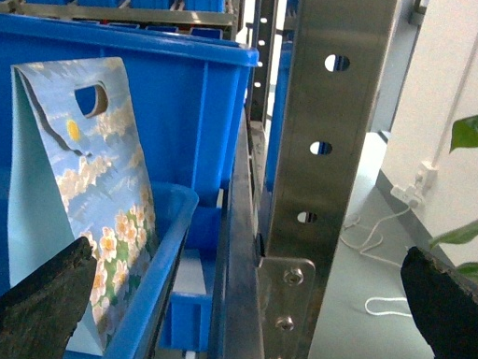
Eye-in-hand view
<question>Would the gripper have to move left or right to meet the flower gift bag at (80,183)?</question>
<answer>left</answer>
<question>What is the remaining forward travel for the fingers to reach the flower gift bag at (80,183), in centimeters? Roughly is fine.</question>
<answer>9</answer>
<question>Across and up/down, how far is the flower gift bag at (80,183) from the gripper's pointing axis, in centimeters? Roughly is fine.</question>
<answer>8 to the left and 4 down</answer>
